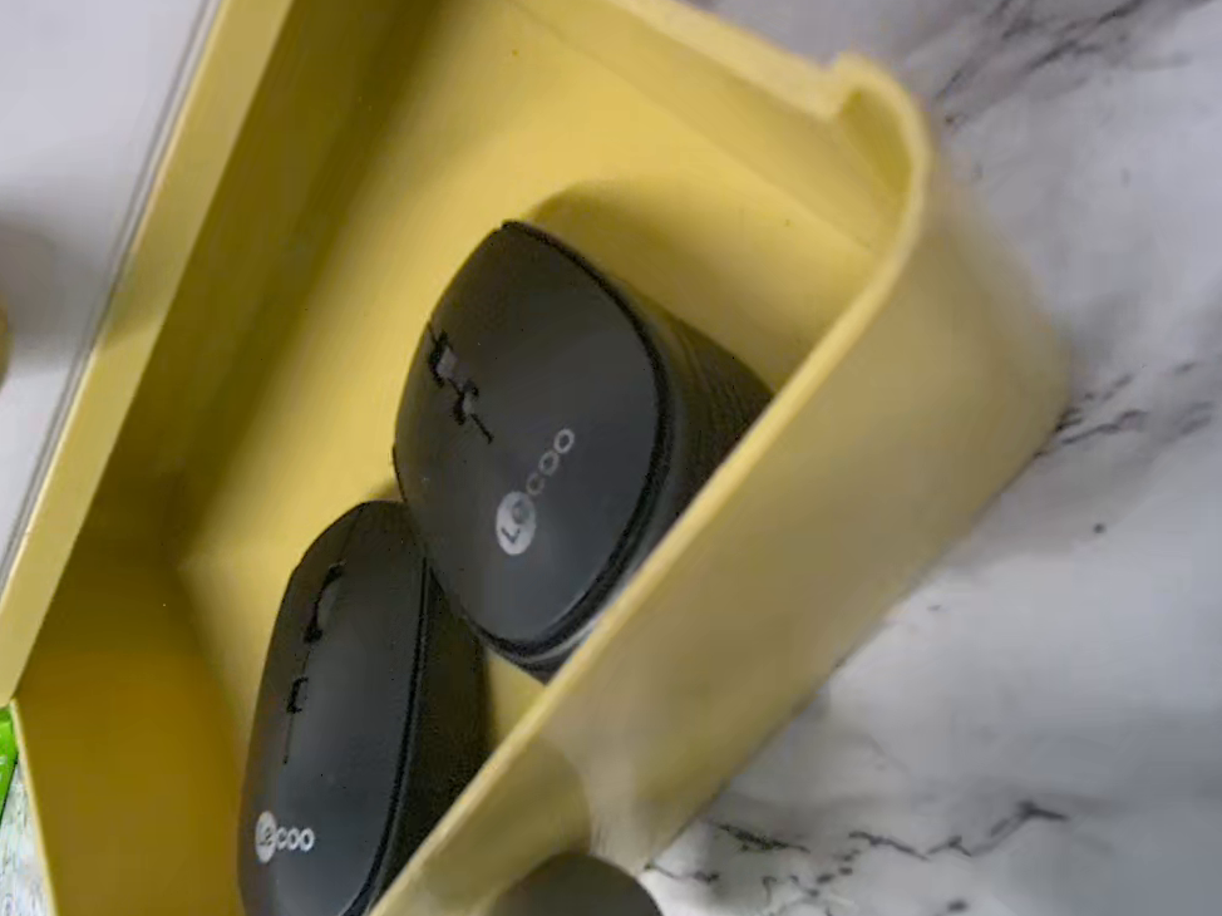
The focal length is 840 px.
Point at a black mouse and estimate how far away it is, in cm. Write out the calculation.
Location: (579, 407)
Endpoints: (433, 566), (644, 296)
Span in the image = √((644 − 433)² + (566 − 296)²) = 343 px
Physical span ≈ 5.4 cm
Distance = focal length × physical span / span in the image = 840 × 5.4 / 343 = 13.2 cm
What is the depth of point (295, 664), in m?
0.176
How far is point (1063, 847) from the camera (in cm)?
10.5
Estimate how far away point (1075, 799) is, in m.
0.104
